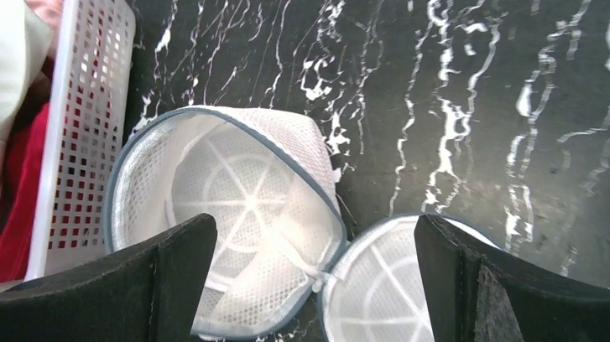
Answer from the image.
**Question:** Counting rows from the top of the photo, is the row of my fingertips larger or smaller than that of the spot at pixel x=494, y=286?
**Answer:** Smaller.

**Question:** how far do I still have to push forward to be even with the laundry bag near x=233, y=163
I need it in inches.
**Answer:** 5.7 in.

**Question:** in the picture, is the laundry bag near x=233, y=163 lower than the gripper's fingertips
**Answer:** No.

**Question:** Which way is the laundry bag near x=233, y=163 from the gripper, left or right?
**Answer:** Left.

